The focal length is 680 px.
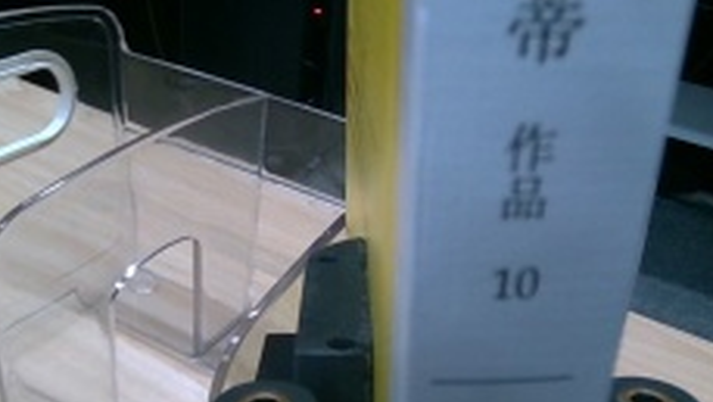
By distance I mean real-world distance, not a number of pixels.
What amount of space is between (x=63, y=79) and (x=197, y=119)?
6.8cm

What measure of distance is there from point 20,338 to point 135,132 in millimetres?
134

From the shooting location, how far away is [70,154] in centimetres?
30.2

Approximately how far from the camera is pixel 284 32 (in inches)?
61.45

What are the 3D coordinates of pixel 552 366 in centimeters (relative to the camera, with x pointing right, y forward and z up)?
(1.6, 5.4, -1.3)

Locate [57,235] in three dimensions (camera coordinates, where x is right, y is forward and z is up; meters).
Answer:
(-0.097, 0.220, -0.011)

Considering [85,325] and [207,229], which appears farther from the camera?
[207,229]

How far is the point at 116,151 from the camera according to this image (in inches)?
9.48

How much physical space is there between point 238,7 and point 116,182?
52.86 inches

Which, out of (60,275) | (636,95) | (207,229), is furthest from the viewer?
(207,229)

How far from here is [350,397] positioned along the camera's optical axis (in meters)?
0.076

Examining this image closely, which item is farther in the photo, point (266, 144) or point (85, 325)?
point (266, 144)

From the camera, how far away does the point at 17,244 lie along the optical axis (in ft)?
0.664

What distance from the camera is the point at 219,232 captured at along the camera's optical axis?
30.8 cm

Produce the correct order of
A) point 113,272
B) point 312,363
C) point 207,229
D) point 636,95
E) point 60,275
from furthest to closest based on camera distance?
point 207,229
point 113,272
point 60,275
point 312,363
point 636,95

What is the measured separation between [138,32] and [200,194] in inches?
51.61

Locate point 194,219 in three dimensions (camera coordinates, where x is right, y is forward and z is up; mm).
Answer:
(-70, 294, -8)

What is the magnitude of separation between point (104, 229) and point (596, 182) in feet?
0.730

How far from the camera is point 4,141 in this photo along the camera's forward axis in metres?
0.274

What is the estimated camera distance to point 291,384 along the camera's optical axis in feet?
0.245

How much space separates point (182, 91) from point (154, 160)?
60 millimetres

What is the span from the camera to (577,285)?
0.051m

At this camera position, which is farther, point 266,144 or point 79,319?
point 266,144
